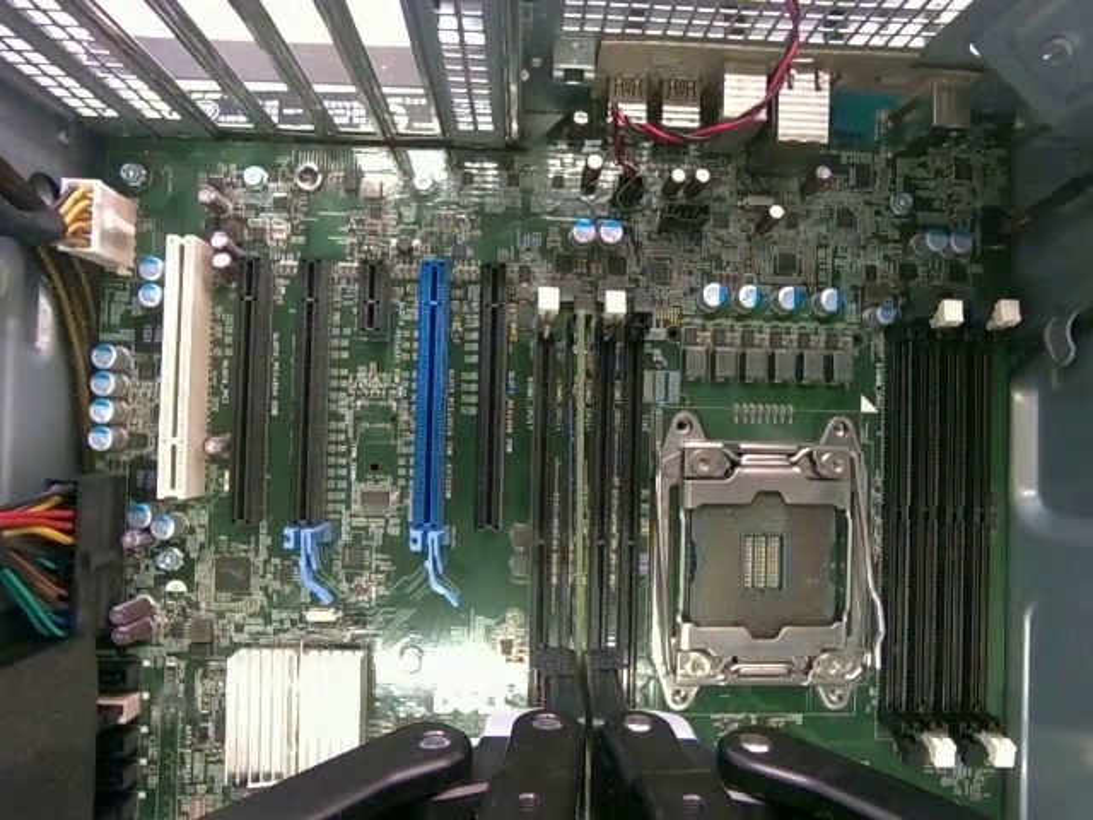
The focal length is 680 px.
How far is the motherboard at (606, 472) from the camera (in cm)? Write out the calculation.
Real size ≈ 30.9 cm
Edge pixels: (127, 475), (1005, 471)
Size in pixels = √((1005 − 127)² + (475 − 471)²) = 878 px
Distance from the camera = focal length × real size ÷ size in pixels = 680 × 30.9 ÷ 878 = 23.9 cm
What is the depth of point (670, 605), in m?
0.235
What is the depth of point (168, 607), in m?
0.229
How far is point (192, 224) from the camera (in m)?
0.232
